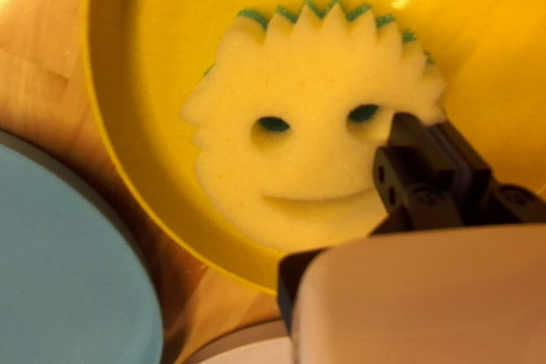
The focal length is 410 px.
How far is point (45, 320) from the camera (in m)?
0.260
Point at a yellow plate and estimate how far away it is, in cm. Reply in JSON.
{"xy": [512, 7], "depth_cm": 17.1}
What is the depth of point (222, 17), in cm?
17.5
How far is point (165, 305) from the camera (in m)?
0.255
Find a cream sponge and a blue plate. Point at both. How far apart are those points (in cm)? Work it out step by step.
Cream sponge: pixel (317, 71), depth ≈ 14.5 cm
Blue plate: pixel (15, 285), depth ≈ 24.7 cm
Offset in the image plane ≈ 19.6 cm
Depth offset = 24.7 - 14.5 = 10.2 cm
Distance = sqrt(offset in the image plane^2 + depth offset^2) = sqrt(19.6^2 + 10.2^2) = 22.1 cm
